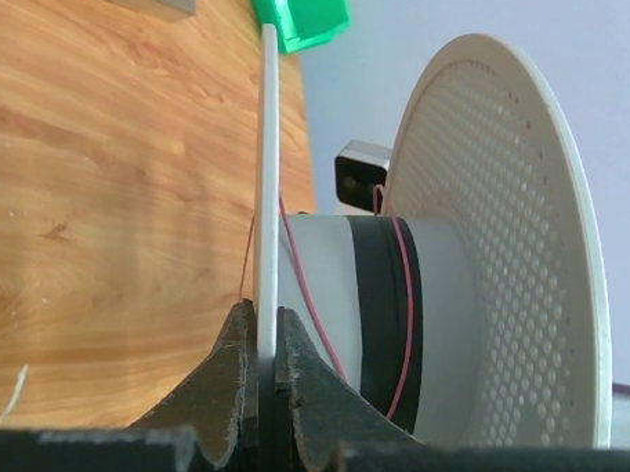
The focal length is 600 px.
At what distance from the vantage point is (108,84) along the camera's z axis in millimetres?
432

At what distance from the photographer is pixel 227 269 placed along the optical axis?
56.5 centimetres

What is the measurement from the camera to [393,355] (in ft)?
0.564

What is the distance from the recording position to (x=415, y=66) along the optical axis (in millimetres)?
905

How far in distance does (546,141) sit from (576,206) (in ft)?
0.065

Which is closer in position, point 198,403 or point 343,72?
point 198,403

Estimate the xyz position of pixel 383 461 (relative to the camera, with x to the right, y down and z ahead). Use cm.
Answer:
(0.4, 1.2, 3.3)

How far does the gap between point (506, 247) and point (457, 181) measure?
1.51 inches

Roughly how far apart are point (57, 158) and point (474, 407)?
30.6cm

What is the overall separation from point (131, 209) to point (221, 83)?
228 mm

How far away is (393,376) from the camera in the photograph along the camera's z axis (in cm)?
17.1

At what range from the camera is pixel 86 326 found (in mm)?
371

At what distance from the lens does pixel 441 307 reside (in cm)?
17.3

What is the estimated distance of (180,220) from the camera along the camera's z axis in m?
0.498

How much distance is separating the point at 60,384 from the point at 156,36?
0.307m

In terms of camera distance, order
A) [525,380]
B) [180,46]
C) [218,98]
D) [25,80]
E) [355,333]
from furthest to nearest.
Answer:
1. [218,98]
2. [180,46]
3. [25,80]
4. [355,333]
5. [525,380]

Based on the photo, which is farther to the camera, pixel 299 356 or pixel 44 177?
pixel 44 177

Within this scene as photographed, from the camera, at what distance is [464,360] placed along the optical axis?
0.168 metres

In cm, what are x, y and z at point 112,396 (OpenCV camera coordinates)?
(-13.4, 10.7, 38.4)

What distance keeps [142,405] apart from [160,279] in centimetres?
9.7

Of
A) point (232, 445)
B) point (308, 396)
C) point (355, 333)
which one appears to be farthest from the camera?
point (355, 333)

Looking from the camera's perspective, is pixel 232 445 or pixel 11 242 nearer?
pixel 232 445

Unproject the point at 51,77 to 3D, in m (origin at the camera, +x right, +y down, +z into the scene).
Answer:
(-0.170, -0.102, 0.375)
